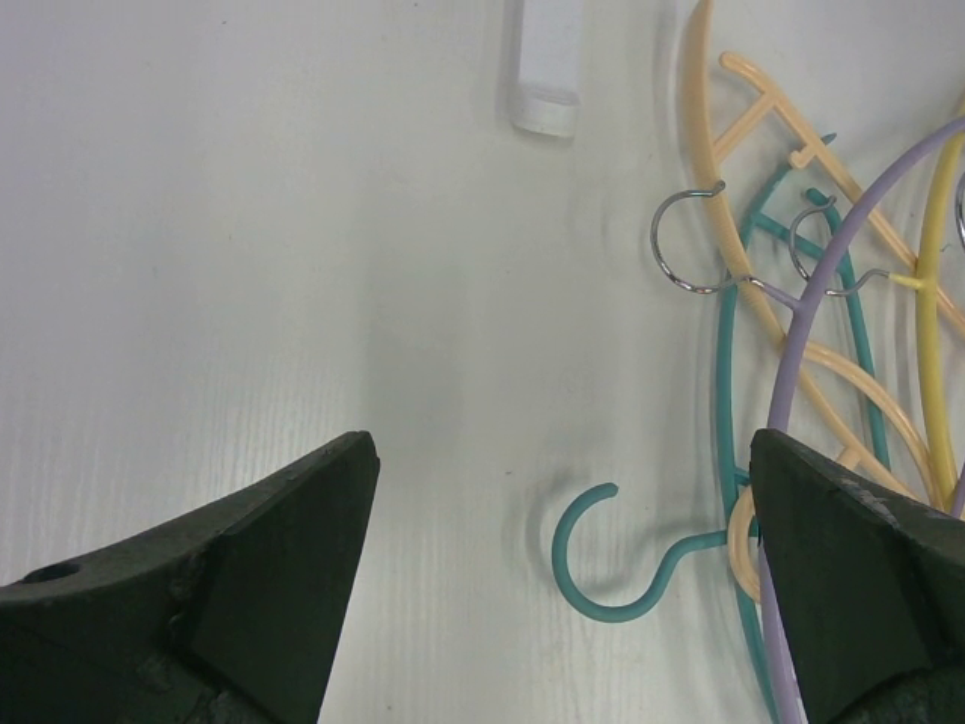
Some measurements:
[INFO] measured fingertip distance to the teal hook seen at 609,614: 0.158 m
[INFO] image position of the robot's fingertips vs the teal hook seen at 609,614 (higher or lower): higher
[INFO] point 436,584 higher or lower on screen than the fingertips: lower
